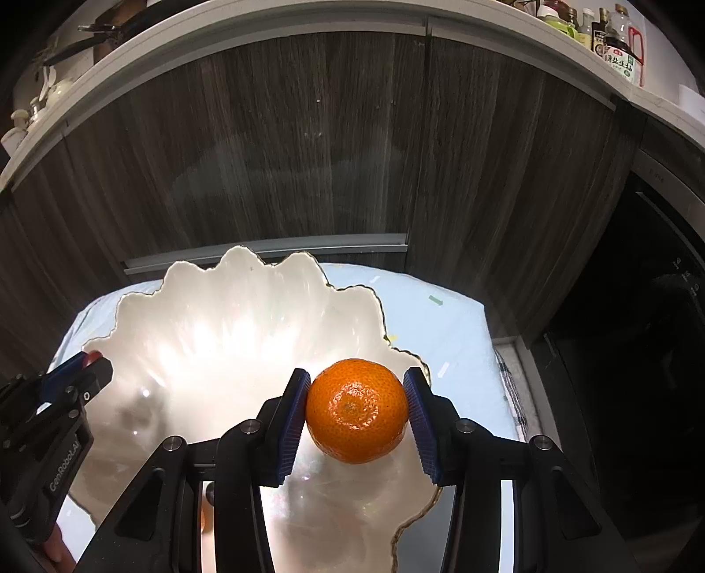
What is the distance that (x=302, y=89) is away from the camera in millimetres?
248

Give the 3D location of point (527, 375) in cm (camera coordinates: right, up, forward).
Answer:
(50.6, -21.4, 67.4)

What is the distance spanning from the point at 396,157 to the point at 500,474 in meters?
0.37

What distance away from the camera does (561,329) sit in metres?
0.52

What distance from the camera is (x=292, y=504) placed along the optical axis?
0.15 m

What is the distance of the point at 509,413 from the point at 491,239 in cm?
34.9

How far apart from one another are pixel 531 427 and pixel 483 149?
0.72 m

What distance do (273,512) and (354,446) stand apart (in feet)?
0.39

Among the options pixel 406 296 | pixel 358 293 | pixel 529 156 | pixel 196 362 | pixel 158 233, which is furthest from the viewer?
pixel 158 233

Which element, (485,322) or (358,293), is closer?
(358,293)

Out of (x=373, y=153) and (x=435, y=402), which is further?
(x=373, y=153)

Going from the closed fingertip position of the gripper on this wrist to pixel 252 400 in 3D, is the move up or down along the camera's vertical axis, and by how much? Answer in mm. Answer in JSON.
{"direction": "down", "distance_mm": 43}

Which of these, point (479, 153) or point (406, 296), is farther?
point (479, 153)

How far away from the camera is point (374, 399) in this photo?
98 millimetres

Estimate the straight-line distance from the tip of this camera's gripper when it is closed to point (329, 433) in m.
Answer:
0.04

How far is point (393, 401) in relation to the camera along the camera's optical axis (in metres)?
0.10

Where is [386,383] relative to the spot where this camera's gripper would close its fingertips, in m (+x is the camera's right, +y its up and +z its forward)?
(0.011, 0.005, -0.025)

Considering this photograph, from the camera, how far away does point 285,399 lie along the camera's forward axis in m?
0.09

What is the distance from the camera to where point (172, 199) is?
33.6 cm

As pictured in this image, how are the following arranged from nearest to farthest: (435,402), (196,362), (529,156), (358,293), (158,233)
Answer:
(435,402), (358,293), (196,362), (529,156), (158,233)

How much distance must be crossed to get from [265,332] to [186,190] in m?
0.29

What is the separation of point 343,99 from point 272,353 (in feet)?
0.98

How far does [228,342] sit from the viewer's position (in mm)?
224

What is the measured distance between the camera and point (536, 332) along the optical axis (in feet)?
2.03

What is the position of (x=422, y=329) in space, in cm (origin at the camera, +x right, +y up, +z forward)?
(5.9, -2.4, 23.8)

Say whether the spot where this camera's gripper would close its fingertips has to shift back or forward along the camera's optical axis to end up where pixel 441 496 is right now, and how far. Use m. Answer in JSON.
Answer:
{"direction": "forward", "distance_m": 0.020}

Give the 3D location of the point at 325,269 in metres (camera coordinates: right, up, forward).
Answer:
(-0.034, 0.037, 0.293)
